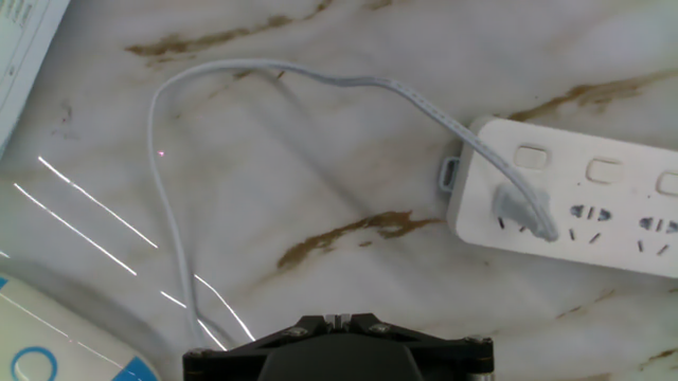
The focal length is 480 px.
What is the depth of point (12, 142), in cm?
29.0
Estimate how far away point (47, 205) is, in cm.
29.8
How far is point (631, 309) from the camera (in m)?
0.32
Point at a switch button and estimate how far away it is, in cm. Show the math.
Location: (606, 169)
Edges: (587, 171), (622, 171)
Span in the image = 622 - 587 = 35 px
Actual span ≈ 2.0 cm
Distance from the camera = focal length · actual span / span in the image = 480 · 2.0 / 35 = 27.4 cm
